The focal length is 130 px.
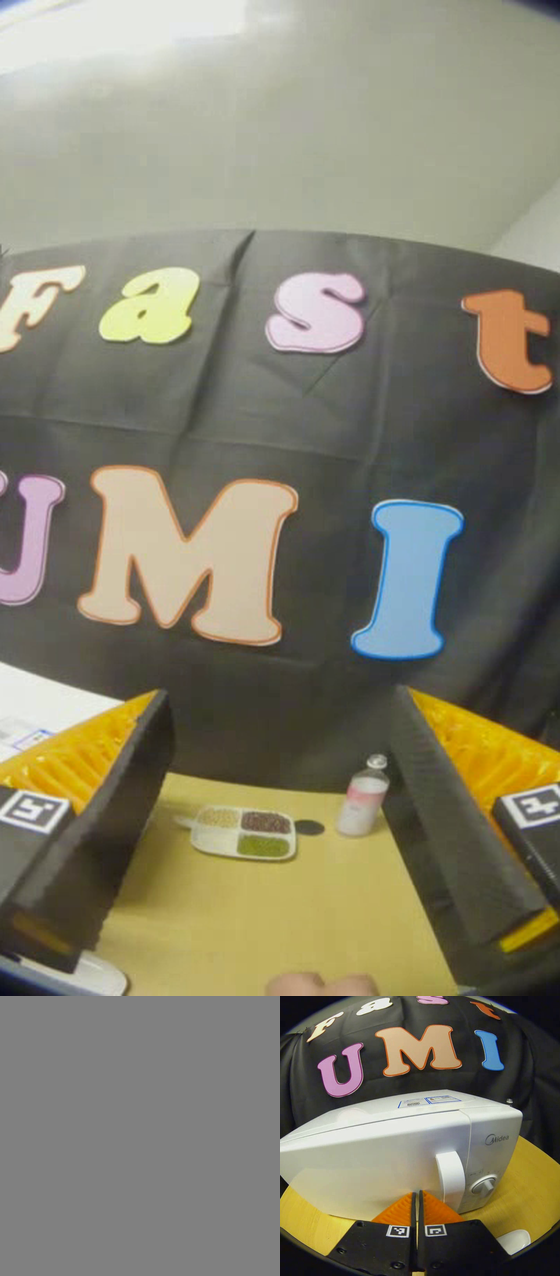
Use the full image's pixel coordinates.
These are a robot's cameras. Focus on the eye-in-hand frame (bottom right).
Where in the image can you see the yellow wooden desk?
(536,1179)

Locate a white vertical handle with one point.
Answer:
[450,1180]

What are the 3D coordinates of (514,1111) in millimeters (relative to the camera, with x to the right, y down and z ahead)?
(101, -30, 102)

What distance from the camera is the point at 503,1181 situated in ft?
0.879

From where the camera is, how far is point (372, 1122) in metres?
0.109

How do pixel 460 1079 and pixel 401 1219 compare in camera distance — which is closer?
pixel 401 1219

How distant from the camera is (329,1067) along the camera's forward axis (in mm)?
418

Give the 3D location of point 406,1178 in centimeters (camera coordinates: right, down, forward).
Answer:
(-1.3, 5.0, 11.9)

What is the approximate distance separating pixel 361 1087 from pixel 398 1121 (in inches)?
20.59

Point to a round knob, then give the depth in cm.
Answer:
(484, 1186), 13.8 cm

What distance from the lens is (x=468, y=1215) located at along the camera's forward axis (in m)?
0.205

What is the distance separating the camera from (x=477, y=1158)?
0.386ft

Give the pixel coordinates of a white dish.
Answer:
(515, 1241)

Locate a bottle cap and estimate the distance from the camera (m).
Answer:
[509, 1101], 0.397 m

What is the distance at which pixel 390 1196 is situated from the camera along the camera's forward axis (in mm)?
134

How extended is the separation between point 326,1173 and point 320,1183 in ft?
0.128

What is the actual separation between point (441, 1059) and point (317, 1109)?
2.329 feet

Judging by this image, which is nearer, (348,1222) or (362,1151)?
(362,1151)

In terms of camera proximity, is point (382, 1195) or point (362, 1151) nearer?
point (362, 1151)

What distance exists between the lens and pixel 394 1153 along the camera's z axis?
102 millimetres

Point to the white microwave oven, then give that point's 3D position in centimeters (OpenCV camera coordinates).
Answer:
(385,1151), at (-2.9, 1.5, 10.0)

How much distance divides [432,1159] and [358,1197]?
0.119 metres

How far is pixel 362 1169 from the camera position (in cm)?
10.8
